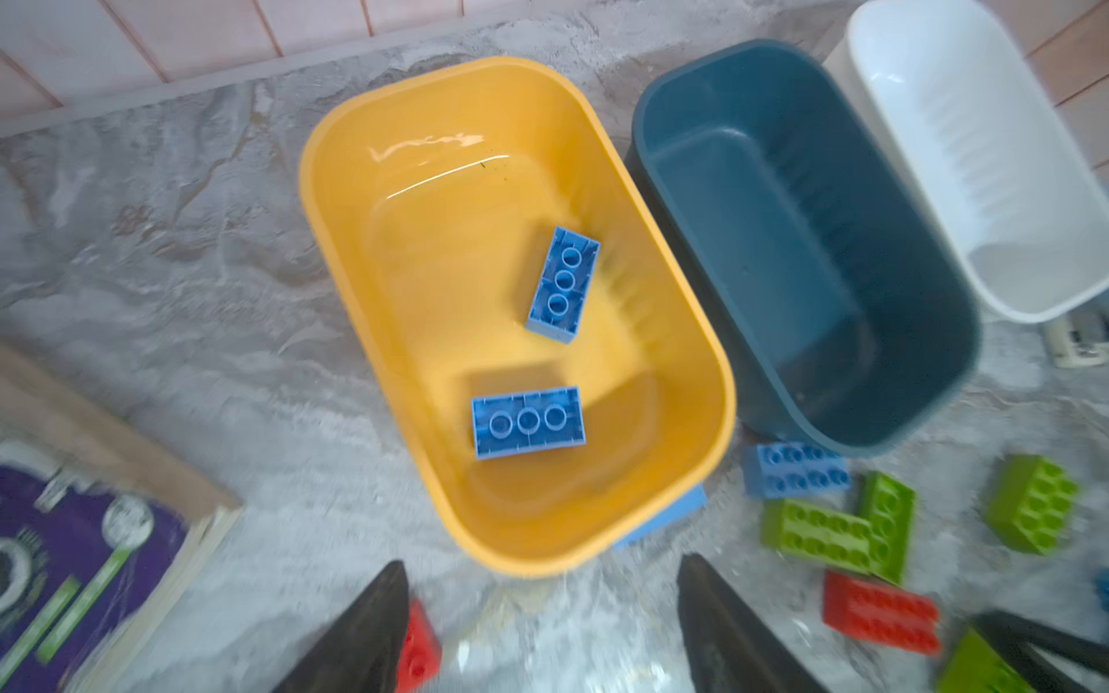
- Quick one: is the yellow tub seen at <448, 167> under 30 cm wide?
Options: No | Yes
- Yes
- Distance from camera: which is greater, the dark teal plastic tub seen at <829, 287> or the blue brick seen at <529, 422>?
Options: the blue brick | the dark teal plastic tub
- the dark teal plastic tub
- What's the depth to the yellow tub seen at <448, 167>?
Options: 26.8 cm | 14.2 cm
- 26.8 cm
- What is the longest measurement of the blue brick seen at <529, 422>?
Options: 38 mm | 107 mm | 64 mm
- 64 mm
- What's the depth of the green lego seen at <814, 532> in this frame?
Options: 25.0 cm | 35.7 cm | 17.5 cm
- 25.0 cm
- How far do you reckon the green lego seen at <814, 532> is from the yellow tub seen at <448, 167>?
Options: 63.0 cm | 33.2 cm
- 33.2 cm
